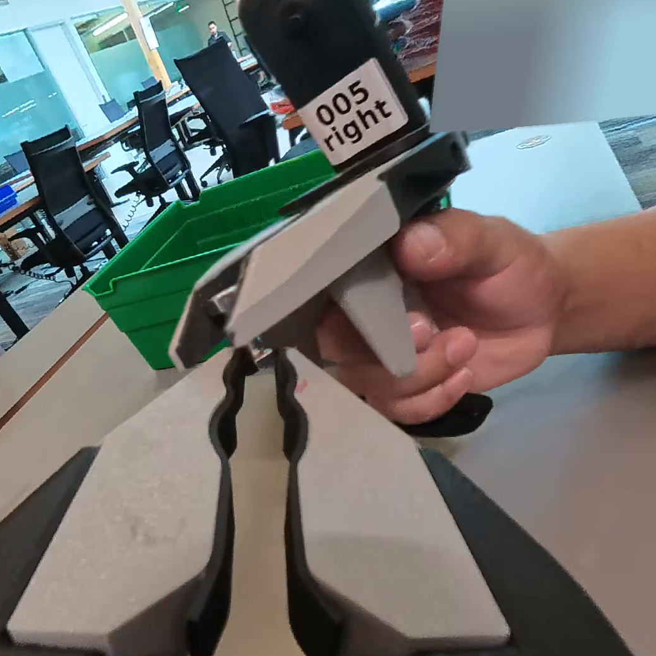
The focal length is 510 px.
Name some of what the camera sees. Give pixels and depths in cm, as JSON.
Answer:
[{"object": "green plastic bin", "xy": [176, 265], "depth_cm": 39.3}]

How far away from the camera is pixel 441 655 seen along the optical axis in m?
0.060

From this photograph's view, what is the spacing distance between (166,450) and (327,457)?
0.098 ft

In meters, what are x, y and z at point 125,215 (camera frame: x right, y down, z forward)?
(-1.936, -1.025, 4.723)

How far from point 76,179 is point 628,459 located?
11.048 feet

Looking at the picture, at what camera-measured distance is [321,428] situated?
9.9cm

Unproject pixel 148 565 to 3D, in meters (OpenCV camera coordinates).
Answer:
(-0.026, 0.034, 0.066)

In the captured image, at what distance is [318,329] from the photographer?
19.8cm

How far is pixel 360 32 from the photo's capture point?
21.8cm

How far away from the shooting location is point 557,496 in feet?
0.790

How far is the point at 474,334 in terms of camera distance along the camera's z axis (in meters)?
0.242

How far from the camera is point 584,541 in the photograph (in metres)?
0.218

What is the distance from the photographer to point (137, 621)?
0.190 ft
